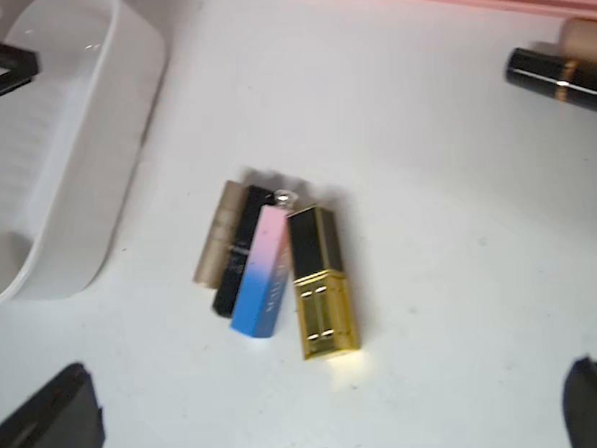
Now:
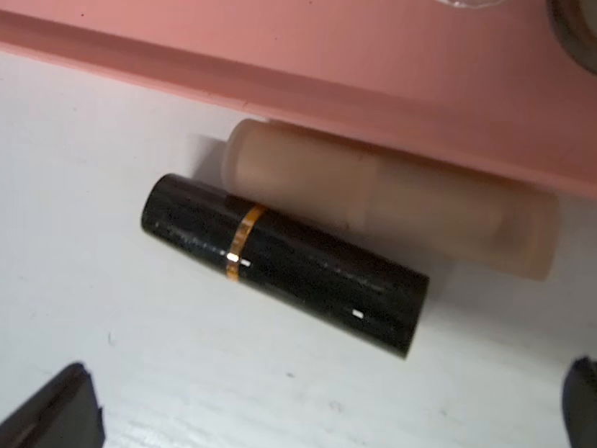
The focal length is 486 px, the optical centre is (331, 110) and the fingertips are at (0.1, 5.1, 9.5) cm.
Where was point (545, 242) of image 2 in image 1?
out of view
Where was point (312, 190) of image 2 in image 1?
out of view
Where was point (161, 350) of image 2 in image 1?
[501, 149]
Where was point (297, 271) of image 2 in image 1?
out of view
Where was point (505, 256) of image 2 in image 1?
out of view
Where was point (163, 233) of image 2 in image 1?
[516, 75]
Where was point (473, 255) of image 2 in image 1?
out of view
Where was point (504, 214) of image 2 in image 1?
out of view
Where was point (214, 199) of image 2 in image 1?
[548, 56]
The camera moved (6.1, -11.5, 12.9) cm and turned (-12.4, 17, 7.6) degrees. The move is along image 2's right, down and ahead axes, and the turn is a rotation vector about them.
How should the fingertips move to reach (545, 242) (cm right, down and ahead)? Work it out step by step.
In image 1: out of view, so can't triangulate
Depth ≈ 11.5 cm
Right of the camera ≈ 5.1 cm
Down from the camera ≈ 2.9 cm
Offset = (right, down, depth) - fingertips = (5.1, 2.9, 11.5) - (0.1, 5.1, 9.5) = (5.0, -2.2, 2.0) cm
Between the fingers? no
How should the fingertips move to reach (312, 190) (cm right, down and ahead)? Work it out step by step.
In image 1: out of view, so can't triangulate
Depth ≈ 12.7 cm
Right of the camera = (x - centre x) × depth / focal length = (312 - 331) × 12.7 / 486 = -0.5 cm
Down from the camera = (y - centre y) × depth / focal length = (190 - 110) × 12.7 / 486 = 2.1 cm
Offset = (right, down, depth) - fingertips = (-0.5, 2.1, 12.7) - (0.1, 5.1, 9.5) = (-0.6, -3.0, 3.2) cm
Between the fingers? no
